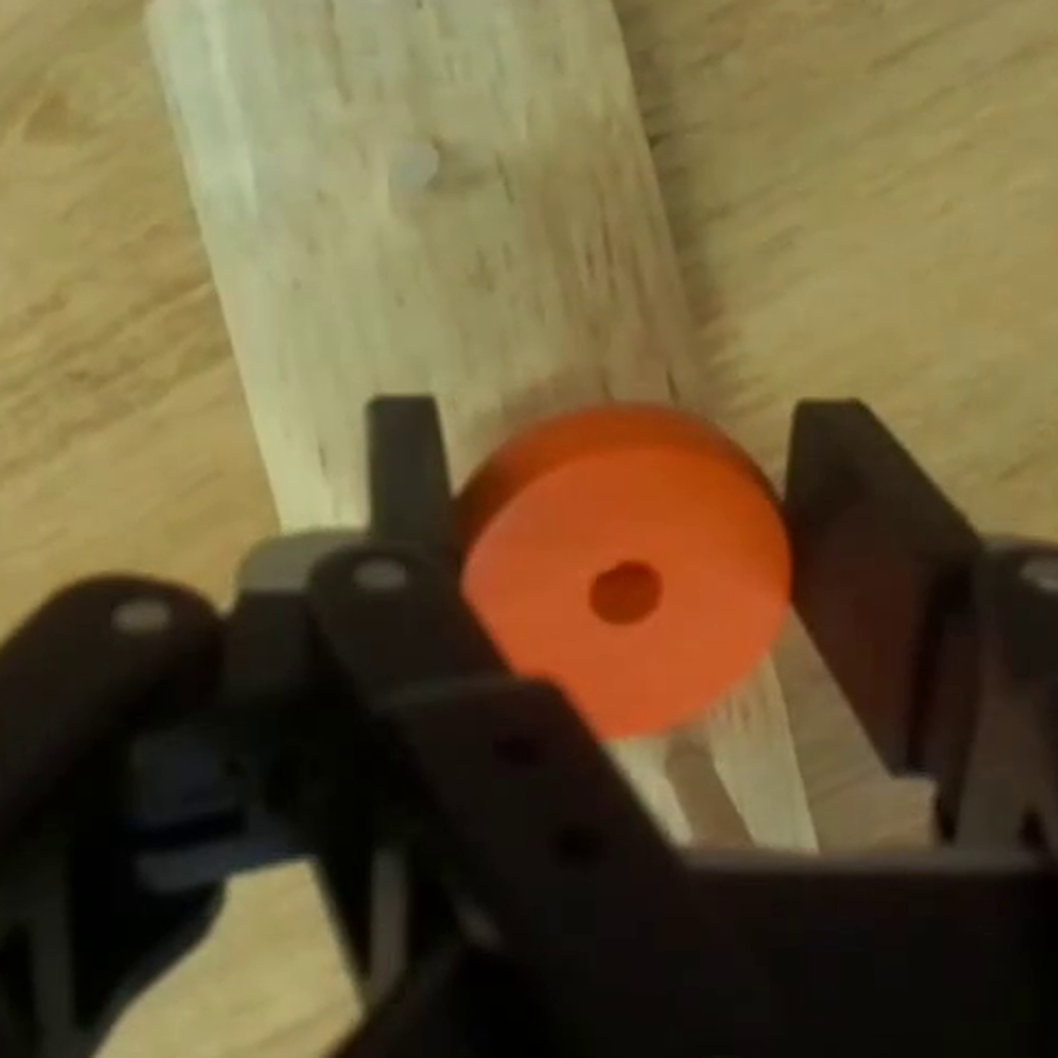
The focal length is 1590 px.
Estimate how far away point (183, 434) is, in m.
0.205
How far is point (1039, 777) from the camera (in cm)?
9.7
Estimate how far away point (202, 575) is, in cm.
20.7
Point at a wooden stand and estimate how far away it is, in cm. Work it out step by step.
Position in the image: (430, 63)
Edges: (212, 267), (650, 150)
Size in pixels = sqrt((650 - 212)**2 + (267 - 150)**2) = 453 px
Real size ~ 5.0 cm
Distance = focal length * real size / size in pixels = 1590 * 5.0 / 453 = 17.5 cm
